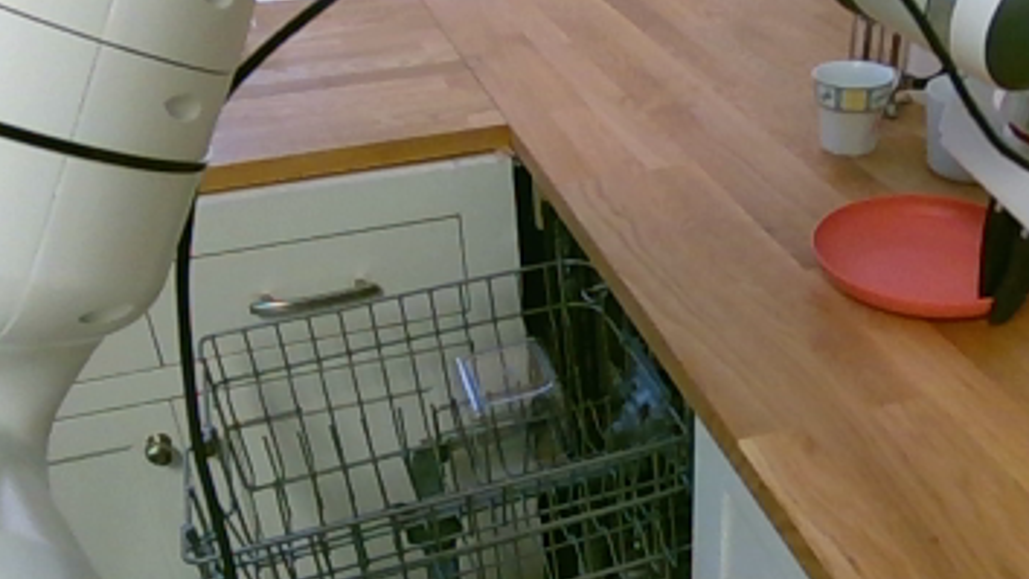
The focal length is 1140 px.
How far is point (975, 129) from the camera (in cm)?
82.9
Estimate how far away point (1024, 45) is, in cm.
62.0
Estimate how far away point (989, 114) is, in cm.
81.3
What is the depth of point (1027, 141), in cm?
75.5
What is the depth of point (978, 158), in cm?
83.2
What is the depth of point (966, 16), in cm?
62.7
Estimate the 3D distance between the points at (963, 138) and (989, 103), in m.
0.043
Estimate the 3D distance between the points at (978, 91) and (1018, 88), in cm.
17.3
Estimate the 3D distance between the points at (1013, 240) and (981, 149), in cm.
7.0
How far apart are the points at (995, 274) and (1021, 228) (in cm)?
5.3
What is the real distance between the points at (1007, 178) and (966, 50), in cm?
18.5
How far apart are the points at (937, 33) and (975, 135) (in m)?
0.194
